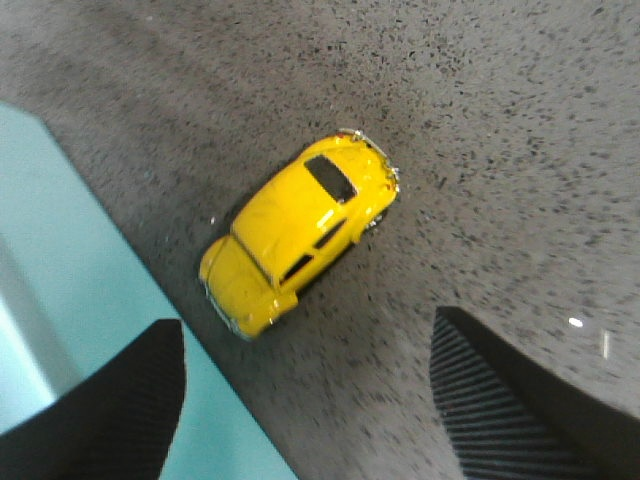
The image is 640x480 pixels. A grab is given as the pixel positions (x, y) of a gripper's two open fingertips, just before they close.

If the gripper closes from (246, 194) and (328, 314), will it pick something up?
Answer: Yes

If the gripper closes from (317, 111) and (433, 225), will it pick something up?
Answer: No

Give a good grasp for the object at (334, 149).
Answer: [[255, 174], [355, 295]]

